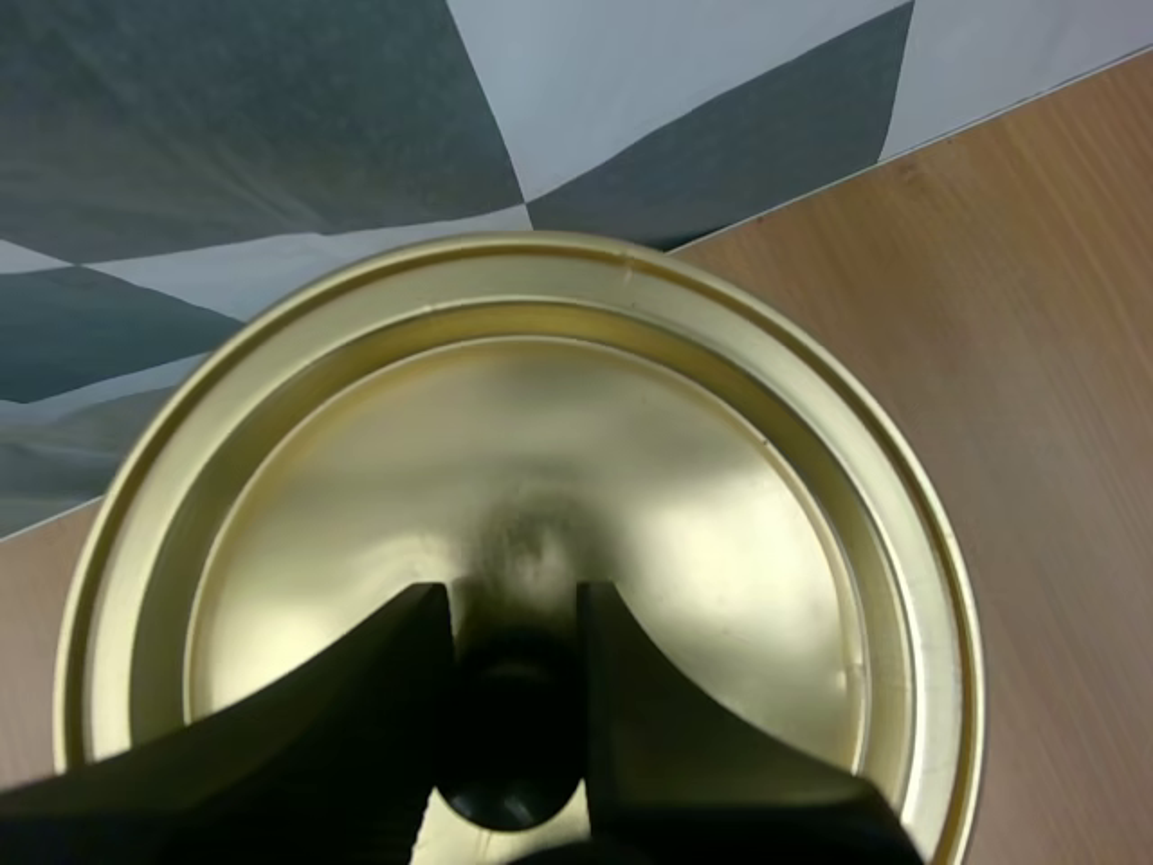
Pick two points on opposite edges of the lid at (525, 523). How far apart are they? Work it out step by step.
Physical size ≈ 16.8 cm
Edge pixels: (115, 479), (963, 570)
Apparent size = √((963 - 115)² + (570 - 479)²) = 853 px
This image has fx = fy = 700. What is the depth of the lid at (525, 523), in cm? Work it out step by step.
Depth = focal length × physical size / apparent size = 700 × 16.8 / 853 = 13.8 cm
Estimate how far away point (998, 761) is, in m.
0.290
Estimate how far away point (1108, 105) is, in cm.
32.8
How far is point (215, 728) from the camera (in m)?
0.071
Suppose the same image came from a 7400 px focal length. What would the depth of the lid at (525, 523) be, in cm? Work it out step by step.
Depth = focal length × physical size / apparent size = 7400 × 16.8 / 853 = 145.7 cm
